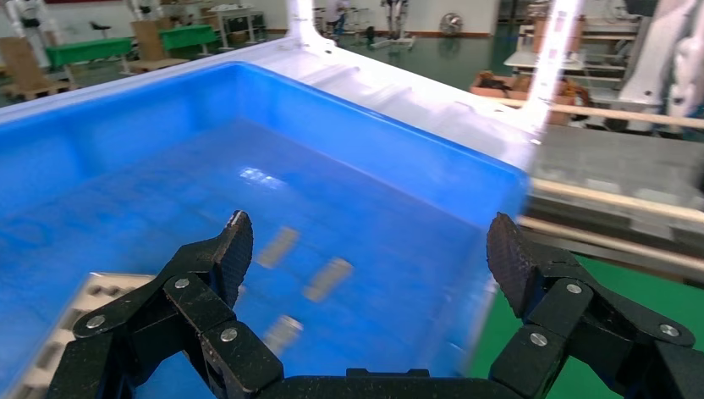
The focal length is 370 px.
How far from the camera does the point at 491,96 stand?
127.6 centimetres

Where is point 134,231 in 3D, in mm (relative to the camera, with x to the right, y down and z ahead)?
(-192, 28, 322)

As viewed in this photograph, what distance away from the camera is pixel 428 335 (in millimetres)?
269

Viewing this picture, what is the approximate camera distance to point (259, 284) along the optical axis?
29.3 centimetres

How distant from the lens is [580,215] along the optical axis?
771mm

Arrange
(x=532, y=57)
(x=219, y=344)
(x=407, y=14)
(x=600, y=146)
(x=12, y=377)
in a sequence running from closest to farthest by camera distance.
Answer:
(x=219, y=344) < (x=12, y=377) < (x=600, y=146) < (x=532, y=57) < (x=407, y=14)

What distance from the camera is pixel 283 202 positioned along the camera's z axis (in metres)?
0.375

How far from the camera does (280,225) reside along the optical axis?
1.143ft

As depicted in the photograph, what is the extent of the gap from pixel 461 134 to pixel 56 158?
0.458 meters

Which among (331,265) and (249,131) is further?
(249,131)

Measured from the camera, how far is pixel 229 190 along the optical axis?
0.382 metres

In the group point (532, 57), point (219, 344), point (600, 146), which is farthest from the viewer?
point (532, 57)

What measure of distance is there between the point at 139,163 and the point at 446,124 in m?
0.389

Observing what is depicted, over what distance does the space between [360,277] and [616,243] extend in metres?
0.674

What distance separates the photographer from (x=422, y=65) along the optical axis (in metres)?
4.044

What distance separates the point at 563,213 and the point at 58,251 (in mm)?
847

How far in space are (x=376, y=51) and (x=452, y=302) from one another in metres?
4.793

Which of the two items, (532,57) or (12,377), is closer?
(12,377)

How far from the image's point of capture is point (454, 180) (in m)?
0.352

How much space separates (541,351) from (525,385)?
12 mm

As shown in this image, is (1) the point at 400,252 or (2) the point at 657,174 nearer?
(1) the point at 400,252

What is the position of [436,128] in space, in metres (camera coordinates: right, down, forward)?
(0.116, -0.098, 0.508)

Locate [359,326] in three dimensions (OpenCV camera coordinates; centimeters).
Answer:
(0.5, 9.4, 27.1)
